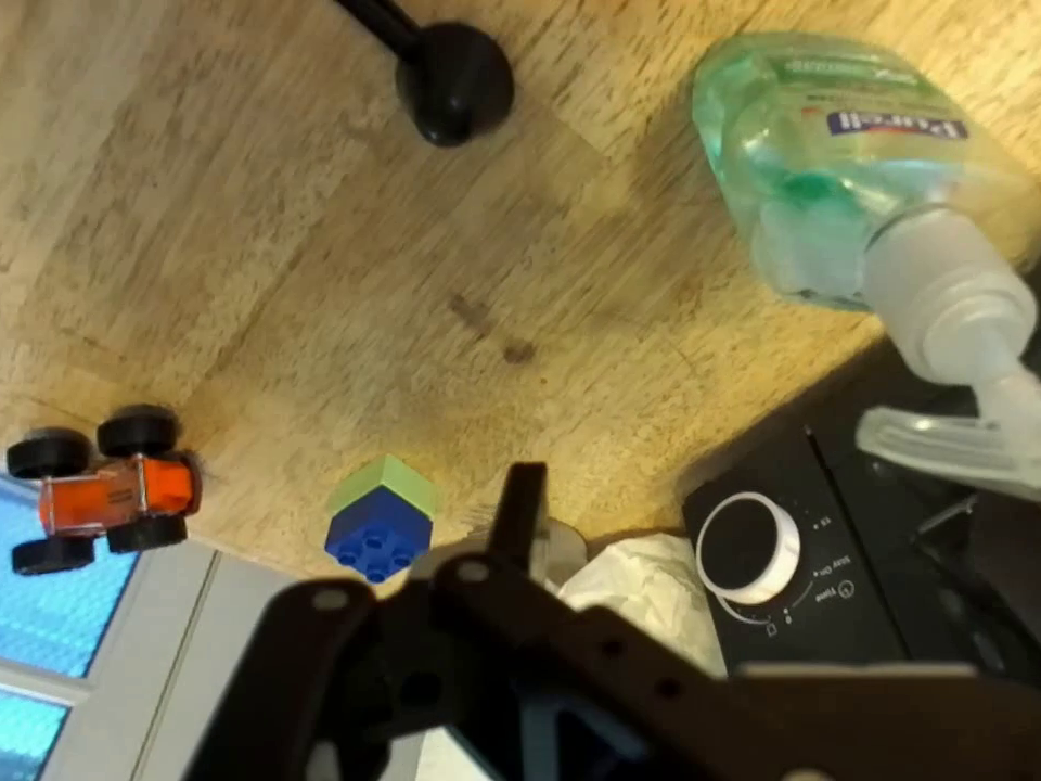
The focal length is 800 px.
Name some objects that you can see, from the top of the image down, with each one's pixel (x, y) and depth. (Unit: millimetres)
black round-ended object: [455, 85], 238 mm
orange toy truck: [140, 497], 335 mm
blue and green block: [381, 514], 348 mm
white crumpled paper: [652, 581], 398 mm

